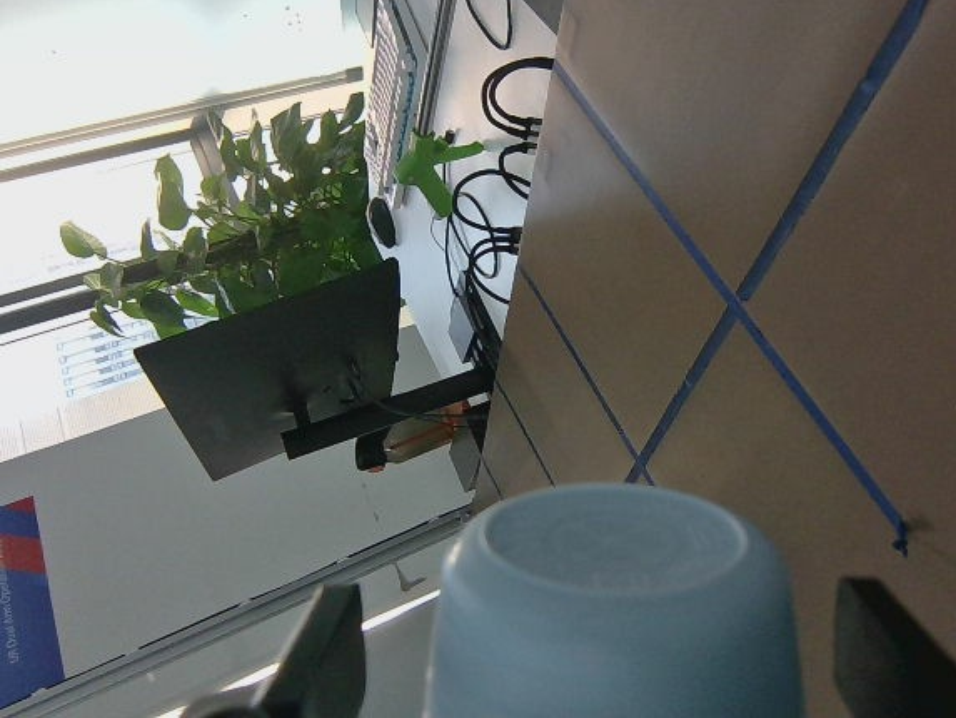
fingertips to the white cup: 3.3 cm
